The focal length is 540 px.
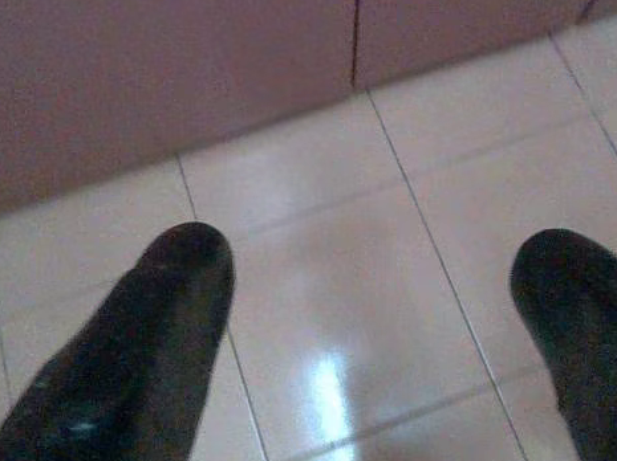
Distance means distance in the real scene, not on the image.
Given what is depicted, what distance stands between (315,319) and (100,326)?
663 mm

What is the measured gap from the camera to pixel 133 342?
0.067 metres

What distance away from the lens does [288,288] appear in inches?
29.03

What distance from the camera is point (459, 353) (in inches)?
27.36

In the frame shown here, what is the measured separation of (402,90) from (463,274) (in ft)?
0.977

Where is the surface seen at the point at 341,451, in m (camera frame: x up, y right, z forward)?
(-0.279, 0.042, 0.680)

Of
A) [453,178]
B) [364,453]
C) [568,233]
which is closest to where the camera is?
[568,233]

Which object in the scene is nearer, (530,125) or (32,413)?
(32,413)

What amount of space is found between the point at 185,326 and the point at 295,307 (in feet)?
2.159

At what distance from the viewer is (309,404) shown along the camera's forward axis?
0.694 meters

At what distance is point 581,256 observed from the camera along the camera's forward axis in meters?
0.084

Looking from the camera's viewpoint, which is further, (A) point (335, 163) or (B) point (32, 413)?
(A) point (335, 163)

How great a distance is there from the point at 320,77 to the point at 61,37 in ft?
1.078

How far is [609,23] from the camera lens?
0.818 metres

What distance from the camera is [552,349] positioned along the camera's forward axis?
0.289ft

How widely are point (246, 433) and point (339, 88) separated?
484 millimetres

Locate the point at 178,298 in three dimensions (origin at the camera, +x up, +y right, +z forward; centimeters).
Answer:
(-1.0, -1.9, 7.8)

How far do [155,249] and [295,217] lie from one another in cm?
67.9

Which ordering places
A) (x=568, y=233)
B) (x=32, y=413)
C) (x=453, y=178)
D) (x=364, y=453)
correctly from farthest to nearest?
(x=453, y=178)
(x=364, y=453)
(x=568, y=233)
(x=32, y=413)

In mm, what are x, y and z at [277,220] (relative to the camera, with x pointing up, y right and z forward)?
(15, -44, 769)

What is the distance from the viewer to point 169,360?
70 millimetres

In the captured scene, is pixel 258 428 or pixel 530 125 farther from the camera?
pixel 530 125

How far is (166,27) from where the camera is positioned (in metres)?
0.513
